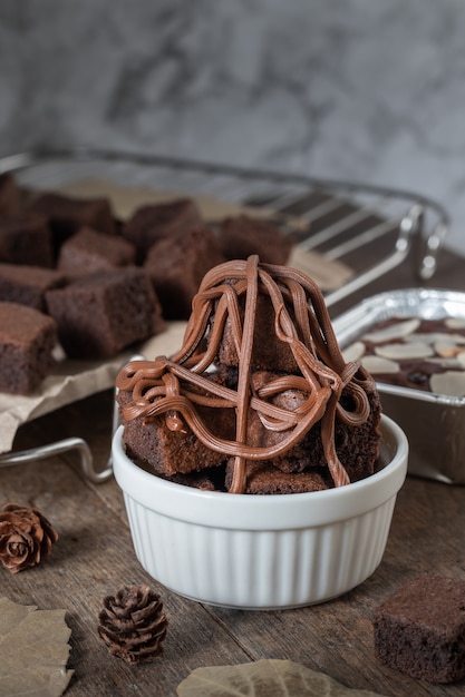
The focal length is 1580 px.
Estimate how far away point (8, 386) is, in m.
0.588
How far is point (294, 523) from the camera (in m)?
0.469
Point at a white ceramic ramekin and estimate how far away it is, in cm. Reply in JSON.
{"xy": [262, 534], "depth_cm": 47.2}
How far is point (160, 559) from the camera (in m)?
0.490
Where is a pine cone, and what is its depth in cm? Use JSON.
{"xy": [133, 624], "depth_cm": 46.6}
